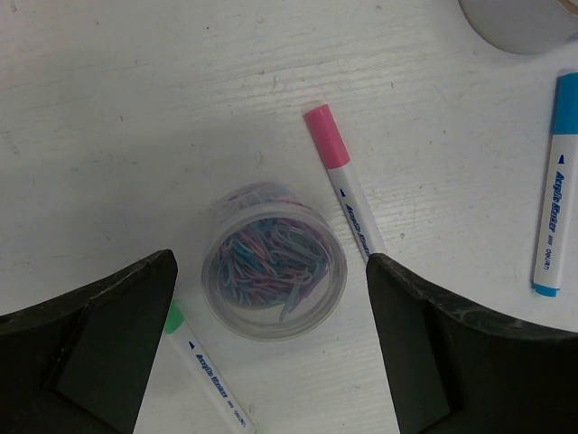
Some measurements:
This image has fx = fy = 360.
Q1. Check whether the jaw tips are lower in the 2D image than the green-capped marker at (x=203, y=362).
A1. no

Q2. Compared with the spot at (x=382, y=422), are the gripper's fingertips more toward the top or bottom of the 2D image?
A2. top

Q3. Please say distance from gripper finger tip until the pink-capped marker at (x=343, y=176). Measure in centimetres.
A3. 6.1 cm

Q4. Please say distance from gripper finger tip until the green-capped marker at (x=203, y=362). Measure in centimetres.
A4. 9.1 cm

